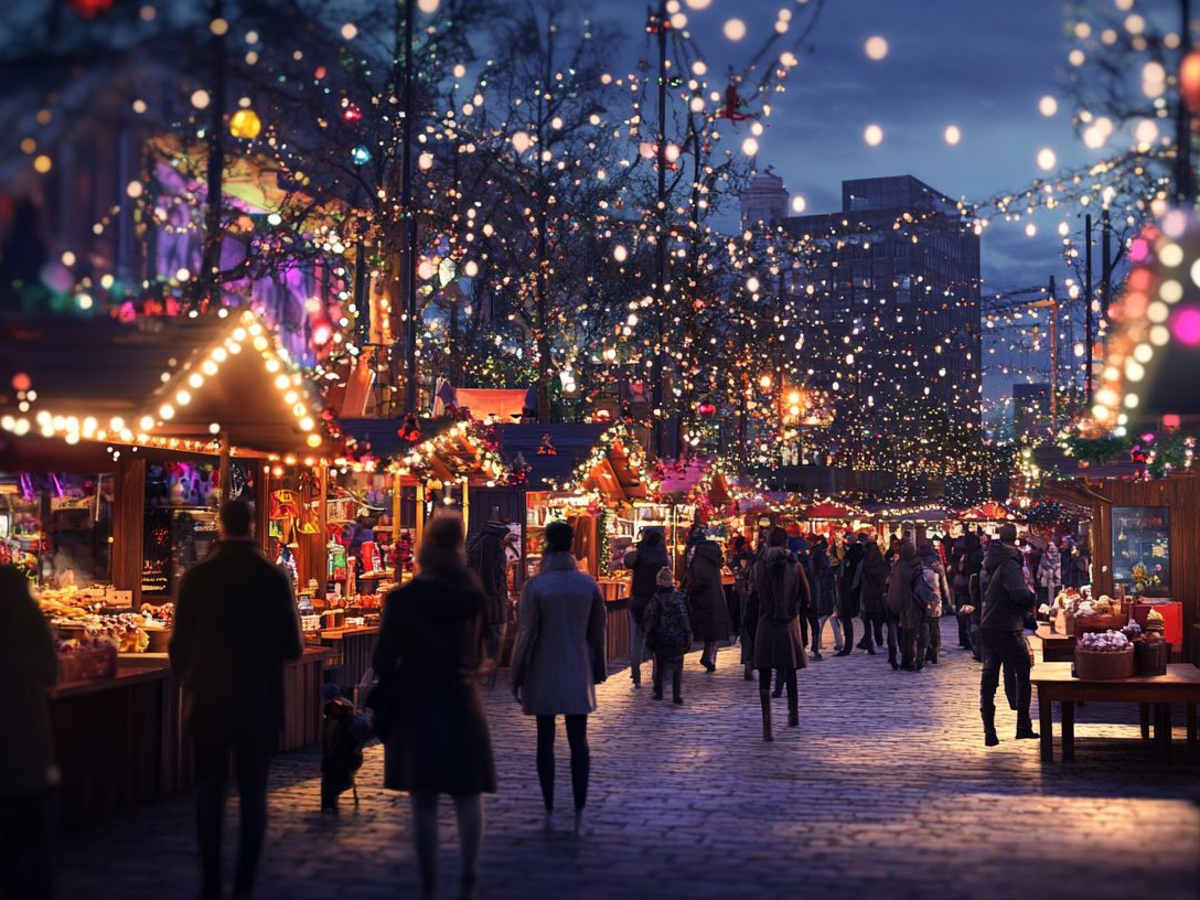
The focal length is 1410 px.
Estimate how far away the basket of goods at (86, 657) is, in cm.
890.6
